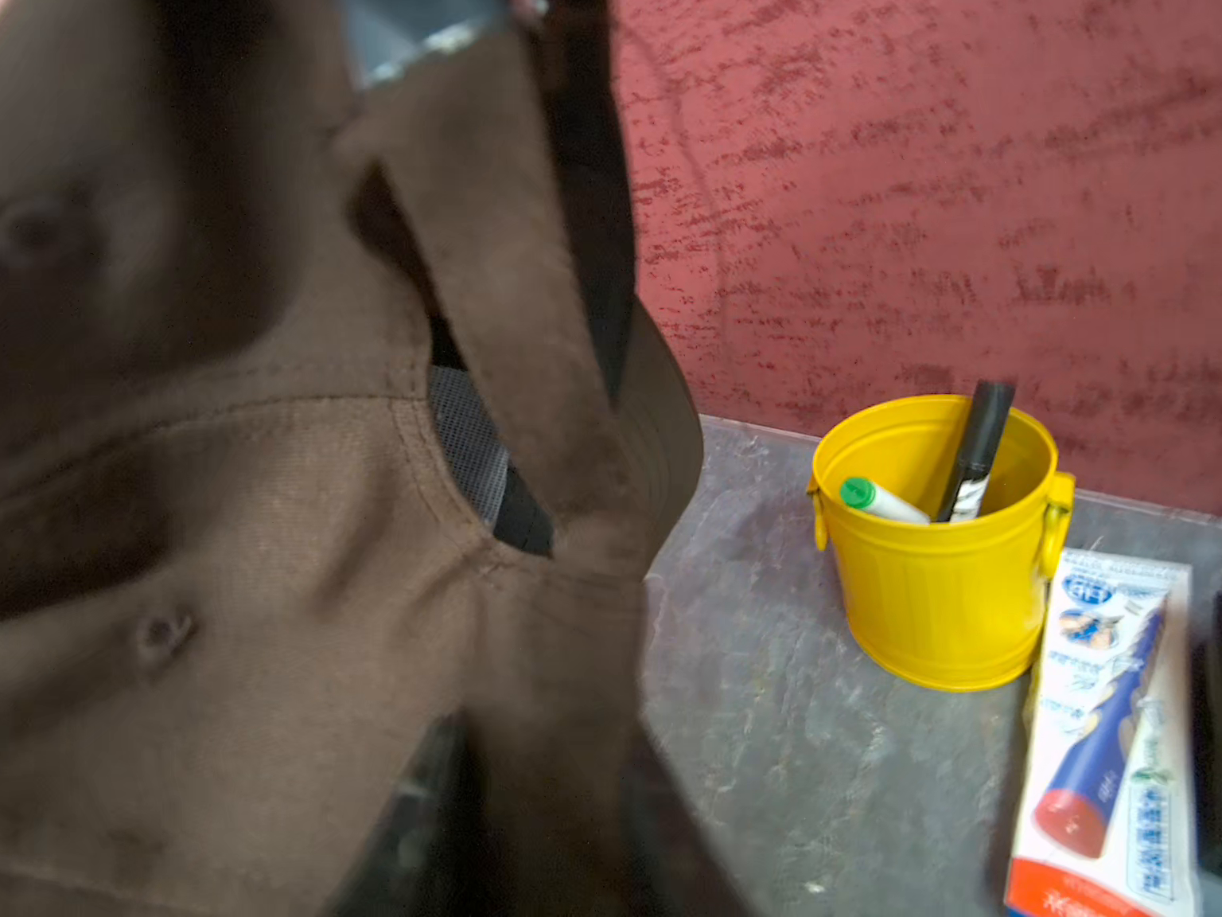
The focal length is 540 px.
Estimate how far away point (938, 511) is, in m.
0.284
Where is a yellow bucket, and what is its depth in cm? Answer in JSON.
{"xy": [938, 589], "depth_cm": 25.2}
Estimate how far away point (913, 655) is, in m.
0.286
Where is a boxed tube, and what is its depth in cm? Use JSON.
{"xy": [1103, 730], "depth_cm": 23.5}
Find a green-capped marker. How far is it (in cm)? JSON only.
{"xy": [871, 497], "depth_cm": 25.4}
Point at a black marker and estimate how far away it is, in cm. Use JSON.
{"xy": [978, 450], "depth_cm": 26.1}
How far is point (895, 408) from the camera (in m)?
0.292
